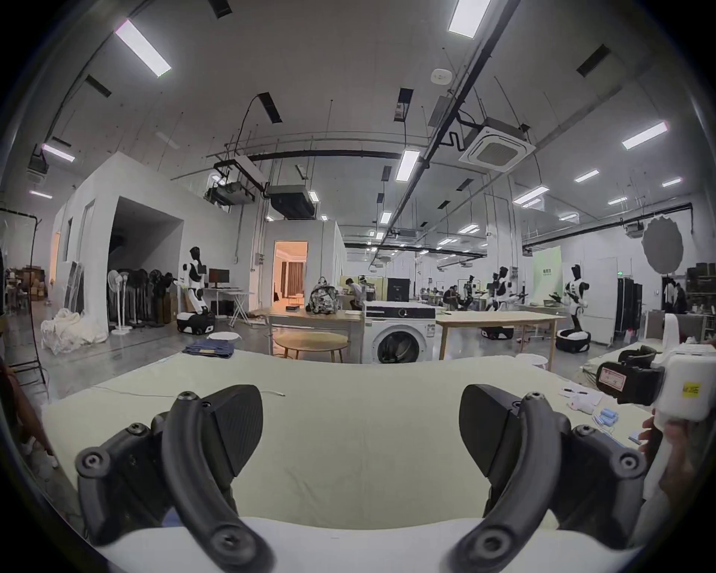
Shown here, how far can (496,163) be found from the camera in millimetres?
2867

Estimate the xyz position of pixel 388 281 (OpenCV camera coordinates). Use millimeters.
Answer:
(1222, -222, 8495)

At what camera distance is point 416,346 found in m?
1.68

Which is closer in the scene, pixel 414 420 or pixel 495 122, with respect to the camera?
pixel 414 420

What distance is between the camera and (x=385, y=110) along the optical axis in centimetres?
401.0

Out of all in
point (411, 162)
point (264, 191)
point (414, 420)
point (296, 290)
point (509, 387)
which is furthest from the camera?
point (296, 290)

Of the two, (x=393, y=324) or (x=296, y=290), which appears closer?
(x=393, y=324)

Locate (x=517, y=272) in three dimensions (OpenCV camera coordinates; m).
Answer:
(5.095, -0.453, 5.599)

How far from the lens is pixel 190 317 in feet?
9.48

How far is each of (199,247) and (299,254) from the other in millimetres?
3171

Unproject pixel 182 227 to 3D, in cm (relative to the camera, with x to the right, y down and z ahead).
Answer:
(-409.8, -138.1, 371.9)

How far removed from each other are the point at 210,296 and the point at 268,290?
199.4 centimetres

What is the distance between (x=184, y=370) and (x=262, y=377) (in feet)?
1.20

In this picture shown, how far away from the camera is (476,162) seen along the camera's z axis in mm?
2999

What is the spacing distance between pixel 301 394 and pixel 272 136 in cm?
650.1

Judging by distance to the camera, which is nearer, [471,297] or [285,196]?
[285,196]

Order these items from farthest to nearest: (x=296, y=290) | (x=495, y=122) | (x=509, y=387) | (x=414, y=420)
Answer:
(x=296, y=290) > (x=495, y=122) > (x=509, y=387) > (x=414, y=420)

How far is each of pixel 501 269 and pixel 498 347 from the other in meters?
1.70

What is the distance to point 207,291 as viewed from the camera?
4676 mm

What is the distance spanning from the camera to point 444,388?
0.81 metres

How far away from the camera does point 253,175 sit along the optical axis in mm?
3955

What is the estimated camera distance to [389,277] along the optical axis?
347.27 inches

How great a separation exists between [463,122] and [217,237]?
6325 mm
